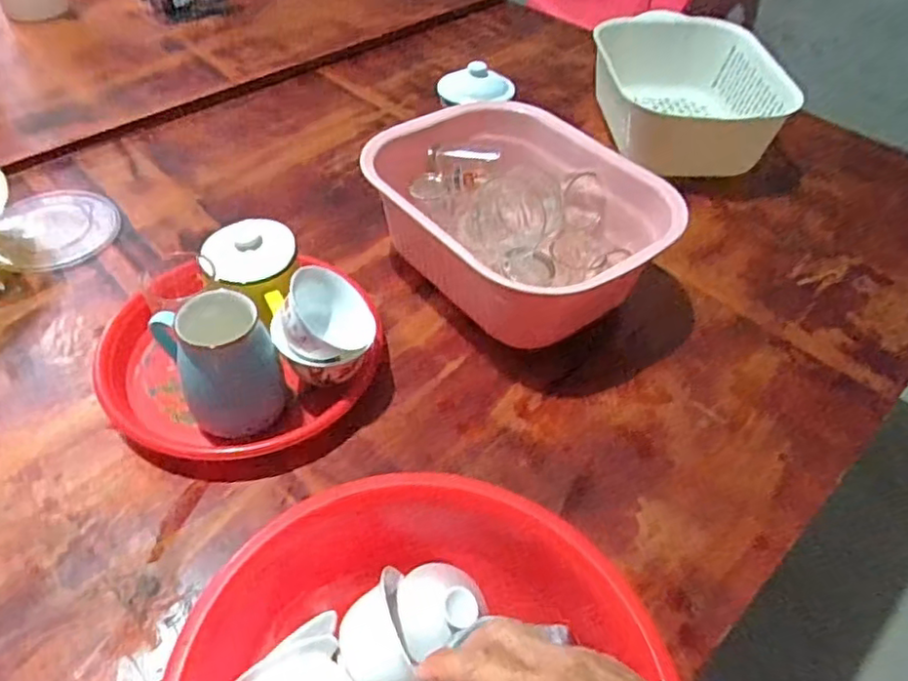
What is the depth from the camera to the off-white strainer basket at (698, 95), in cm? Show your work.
Opposite edges: (595, 96), (805, 96)
Real span across the line of sight ≈ 28.0 cm
Span in the image = 805 − 595 = 210 px
Focal length ≈ 650 px
Depth = focal length × real span / span in the image = 650 × 28.0 / 210 = 86.7 cm
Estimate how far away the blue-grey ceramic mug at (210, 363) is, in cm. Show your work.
Opposite edges: (190, 296), (259, 435)
Real span across the line of sight ≈ 12.9 cm
Span in the image = √((259 − 190)² + (435 − 296)²) = 155 px
Depth = focal length × real span / span in the image = 650 × 12.9 / 155 = 54.1 cm
